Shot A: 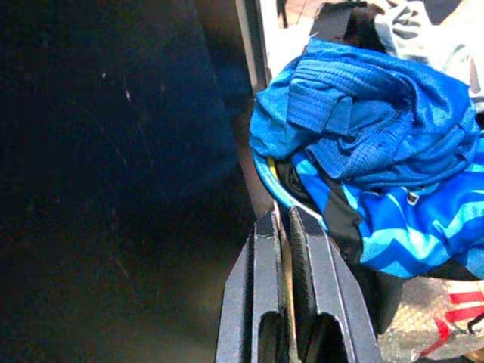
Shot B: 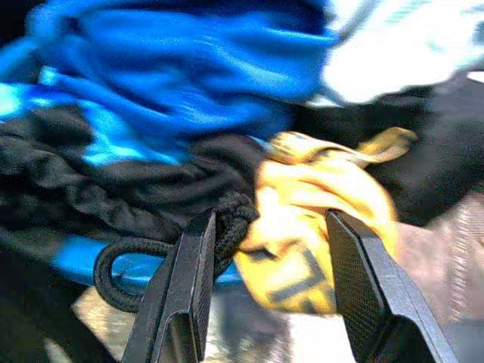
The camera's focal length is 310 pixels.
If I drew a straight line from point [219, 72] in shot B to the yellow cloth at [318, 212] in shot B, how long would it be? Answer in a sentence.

The distance of point [219, 72] in shot B from the yellow cloth at [318, 212] in shot B is about 72 millimetres.

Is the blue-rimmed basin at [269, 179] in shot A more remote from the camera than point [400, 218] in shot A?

Yes.

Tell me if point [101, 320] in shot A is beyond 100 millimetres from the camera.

Yes.

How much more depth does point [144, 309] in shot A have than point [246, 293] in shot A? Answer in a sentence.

The extra depth of point [144, 309] in shot A over point [246, 293] in shot A is 136 millimetres.

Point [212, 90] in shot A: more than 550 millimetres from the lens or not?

No.

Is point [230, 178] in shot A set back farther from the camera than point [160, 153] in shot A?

Yes.

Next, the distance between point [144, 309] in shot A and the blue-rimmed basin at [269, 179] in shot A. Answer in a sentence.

As the crow flies, point [144, 309] in shot A to the blue-rimmed basin at [269, 179] in shot A is 213 millimetres.

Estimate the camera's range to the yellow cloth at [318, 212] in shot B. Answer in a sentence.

From the lens, the yellow cloth at [318, 212] in shot B is about 125 millimetres away.

